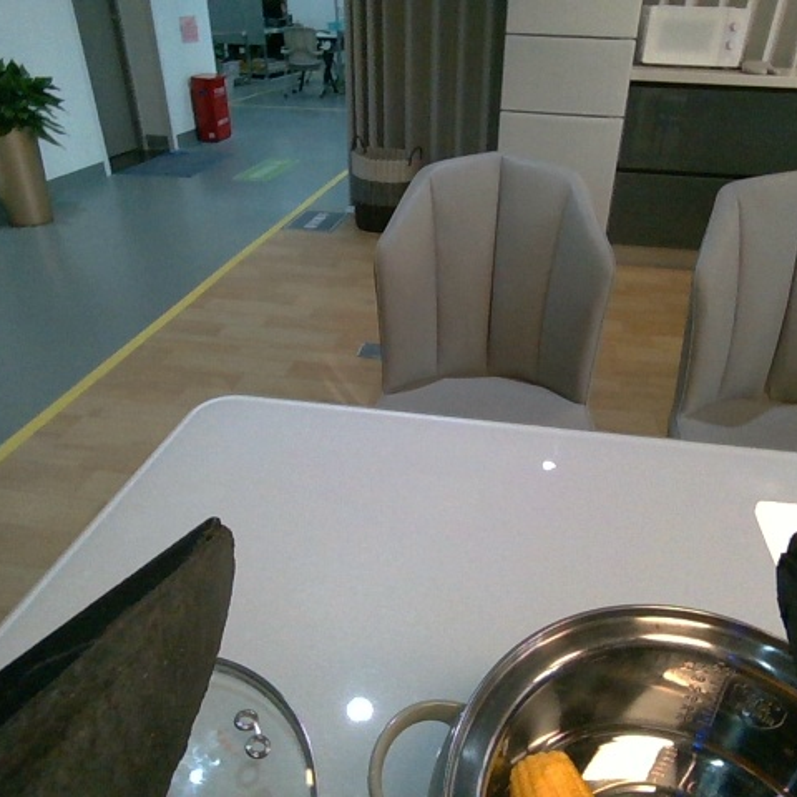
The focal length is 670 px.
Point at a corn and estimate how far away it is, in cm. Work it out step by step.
Pixel: (540, 772)
Endpoints: (510, 773), (578, 773)
Size in pixels = 578 − 510 = 68 px
Actual size ≈ 3.7 cm
Distance = focal length × actual size / size in pixels = 670 × 3.7 / 68 = 36.5 cm
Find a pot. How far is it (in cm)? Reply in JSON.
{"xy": [663, 698], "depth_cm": 37.5}
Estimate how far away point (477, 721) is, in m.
0.322
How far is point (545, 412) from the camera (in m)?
1.366
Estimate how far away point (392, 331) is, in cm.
138.8
